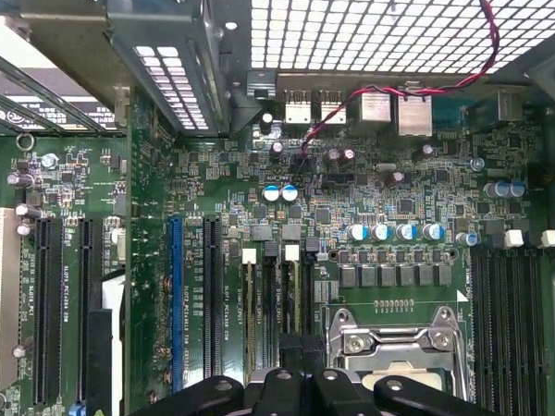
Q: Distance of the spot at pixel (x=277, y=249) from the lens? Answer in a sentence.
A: From where the picture was taken, the spot at pixel (x=277, y=249) is about 17.5 centimetres away.
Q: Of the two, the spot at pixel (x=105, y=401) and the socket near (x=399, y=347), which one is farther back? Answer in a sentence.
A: Between the spot at pixel (x=105, y=401) and the socket near (x=399, y=347), the greater distance from the camera belongs to the socket near (x=399, y=347).
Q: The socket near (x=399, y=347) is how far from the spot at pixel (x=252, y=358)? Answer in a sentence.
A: Between the spot at pixel (x=252, y=358) and the socket near (x=399, y=347), the distance is 7.6 centimetres.
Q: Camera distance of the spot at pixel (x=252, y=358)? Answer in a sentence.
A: Seen from the camera, the spot at pixel (x=252, y=358) lies at a depth of 18.6 centimetres.
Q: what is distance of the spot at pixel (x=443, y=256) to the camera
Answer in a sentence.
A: The spot at pixel (x=443, y=256) lies at roughly 19.9 centimetres from the camera.
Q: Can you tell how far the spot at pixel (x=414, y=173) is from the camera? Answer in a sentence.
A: The camera is separated from the spot at pixel (x=414, y=173) by 20.1 centimetres.
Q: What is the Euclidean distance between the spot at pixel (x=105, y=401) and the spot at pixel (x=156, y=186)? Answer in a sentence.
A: Going straight from the spot at pixel (x=105, y=401) to the spot at pixel (x=156, y=186) covers 7.9 centimetres.
